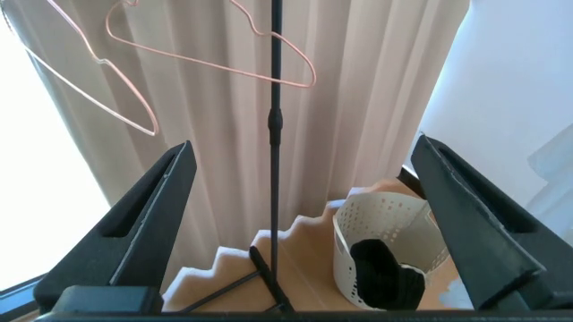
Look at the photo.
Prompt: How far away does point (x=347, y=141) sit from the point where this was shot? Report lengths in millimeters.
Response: 1252 millimeters

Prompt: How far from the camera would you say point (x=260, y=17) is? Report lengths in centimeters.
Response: 73.9 centimeters

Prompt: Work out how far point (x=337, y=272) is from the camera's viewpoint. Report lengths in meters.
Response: 1.155 meters

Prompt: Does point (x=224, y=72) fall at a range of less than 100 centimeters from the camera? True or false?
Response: True

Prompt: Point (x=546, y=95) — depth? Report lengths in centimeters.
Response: 99.9 centimeters

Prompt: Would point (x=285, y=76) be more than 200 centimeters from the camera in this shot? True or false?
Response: False

